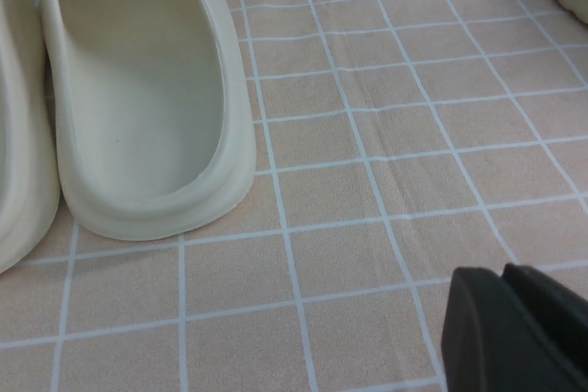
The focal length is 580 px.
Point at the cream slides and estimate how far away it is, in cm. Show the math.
Position in the image: (139, 97)
Endpoints: (54, 91), (242, 70)
Size in the image = sqrt((242 - 54)^2 + (91 - 70)^2) = 189 px
True size: about 9.4 cm
Depth = focal length * true size / size in the image = 580 * 9.4 / 189 = 28.8 cm
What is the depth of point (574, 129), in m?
0.312
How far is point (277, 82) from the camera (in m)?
0.346
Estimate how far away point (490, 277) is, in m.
0.108
